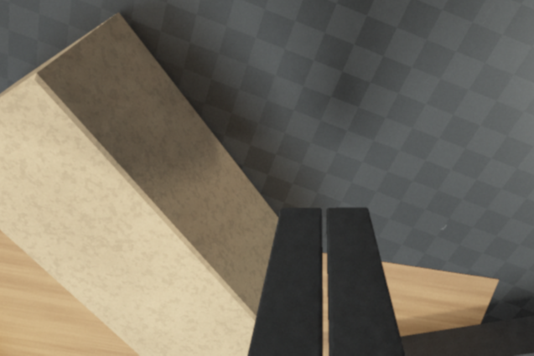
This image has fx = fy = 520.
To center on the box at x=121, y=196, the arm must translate left.
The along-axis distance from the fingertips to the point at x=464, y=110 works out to 2.6 cm.
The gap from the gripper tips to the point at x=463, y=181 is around 5.0 cm.
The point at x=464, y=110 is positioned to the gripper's right.
